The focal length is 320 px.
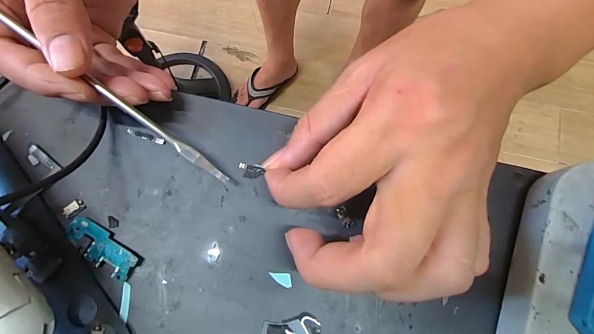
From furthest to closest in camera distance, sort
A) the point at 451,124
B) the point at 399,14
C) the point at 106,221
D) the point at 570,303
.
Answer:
the point at 399,14 → the point at 106,221 → the point at 570,303 → the point at 451,124

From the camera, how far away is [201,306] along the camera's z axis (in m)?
0.168

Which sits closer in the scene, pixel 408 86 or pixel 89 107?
pixel 408 86

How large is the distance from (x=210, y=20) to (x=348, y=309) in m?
1.145

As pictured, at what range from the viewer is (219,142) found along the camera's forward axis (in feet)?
0.630

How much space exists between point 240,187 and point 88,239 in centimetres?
8.6

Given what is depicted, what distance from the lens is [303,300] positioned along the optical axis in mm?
168

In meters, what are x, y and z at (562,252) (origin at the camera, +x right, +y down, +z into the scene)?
(0.124, 0.040, 0.149)

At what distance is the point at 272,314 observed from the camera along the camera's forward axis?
0.545 feet

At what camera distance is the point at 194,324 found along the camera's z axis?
0.165 m

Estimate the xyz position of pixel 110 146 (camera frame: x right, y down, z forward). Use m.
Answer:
(-0.112, -0.012, 0.190)

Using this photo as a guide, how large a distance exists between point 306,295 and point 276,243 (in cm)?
3.2

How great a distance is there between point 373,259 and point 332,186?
0.112 ft

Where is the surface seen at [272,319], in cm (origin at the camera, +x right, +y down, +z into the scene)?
(-1.2, 7.9, 16.5)

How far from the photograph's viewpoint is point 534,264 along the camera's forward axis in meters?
0.151

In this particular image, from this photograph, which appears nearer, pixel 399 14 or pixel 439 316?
pixel 439 316

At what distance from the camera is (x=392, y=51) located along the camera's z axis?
5.68 inches

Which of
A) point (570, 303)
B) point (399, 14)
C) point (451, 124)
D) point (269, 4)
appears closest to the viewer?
point (451, 124)

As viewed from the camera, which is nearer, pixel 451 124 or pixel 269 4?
pixel 451 124

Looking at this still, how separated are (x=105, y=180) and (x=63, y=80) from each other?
6.0 centimetres

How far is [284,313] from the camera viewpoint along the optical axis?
0.167 metres

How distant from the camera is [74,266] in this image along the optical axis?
0.169m

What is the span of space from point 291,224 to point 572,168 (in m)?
0.146
